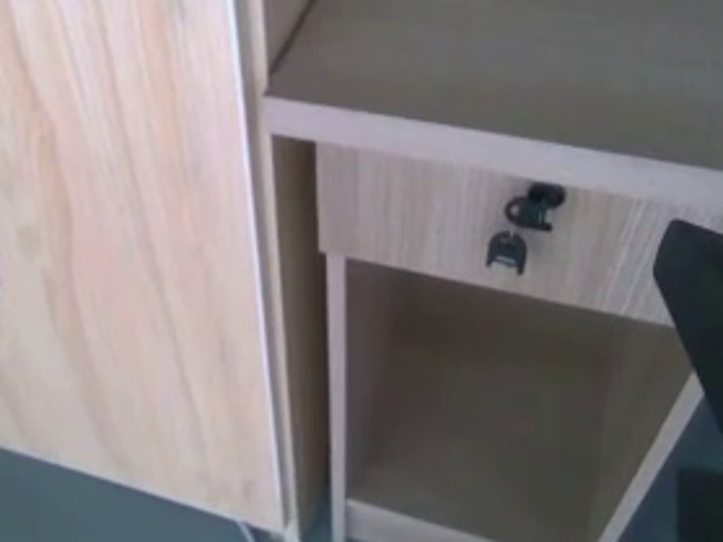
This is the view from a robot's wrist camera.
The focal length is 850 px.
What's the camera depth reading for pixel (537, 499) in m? In camera coordinates, pixel (537, 499) has a depth of 0.967 m.
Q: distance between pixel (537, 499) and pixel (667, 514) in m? The 3D distance between pixel (537, 499) and pixel (667, 514) comes to 0.218 m.
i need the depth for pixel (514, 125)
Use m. The distance between the lens and pixel (514, 125) is 0.502 m.
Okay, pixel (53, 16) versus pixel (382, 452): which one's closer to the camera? Between pixel (53, 16) and pixel (382, 452), the one closer to the camera is pixel (53, 16).
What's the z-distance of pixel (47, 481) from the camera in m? The camera sees pixel (47, 481) at a depth of 1.041 m.
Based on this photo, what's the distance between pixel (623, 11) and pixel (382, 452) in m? The straight-line distance between pixel (623, 11) and pixel (382, 452) is 0.576 m.
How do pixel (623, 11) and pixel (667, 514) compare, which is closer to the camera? For pixel (623, 11) versus pixel (667, 514), closer to the camera is pixel (623, 11).
